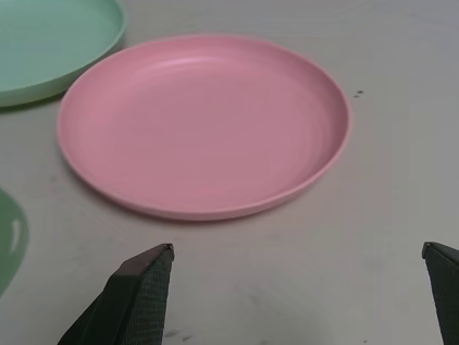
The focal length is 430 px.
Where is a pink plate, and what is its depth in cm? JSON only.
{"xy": [196, 126], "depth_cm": 29.4}
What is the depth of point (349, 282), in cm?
23.2
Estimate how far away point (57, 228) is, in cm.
24.1
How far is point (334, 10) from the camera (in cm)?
40.6
